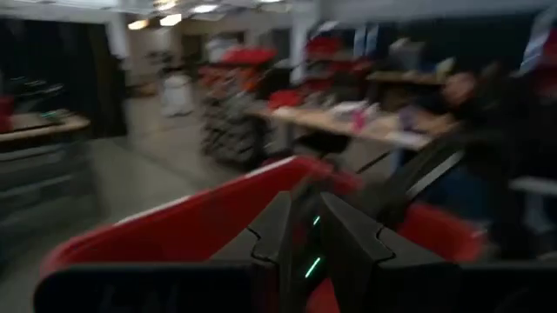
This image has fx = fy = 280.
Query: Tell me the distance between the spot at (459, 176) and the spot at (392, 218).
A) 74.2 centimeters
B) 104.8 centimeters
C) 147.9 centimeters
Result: C
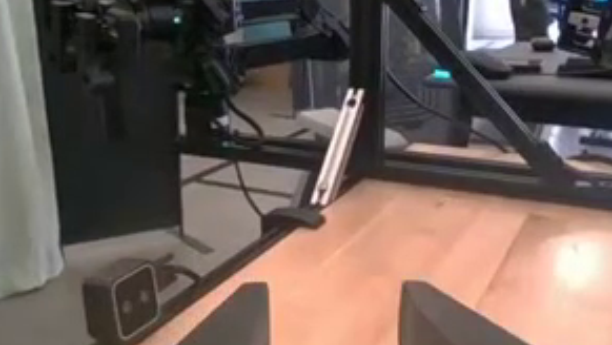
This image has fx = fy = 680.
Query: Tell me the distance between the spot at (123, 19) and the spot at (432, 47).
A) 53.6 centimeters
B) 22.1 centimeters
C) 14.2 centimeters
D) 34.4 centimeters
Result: D
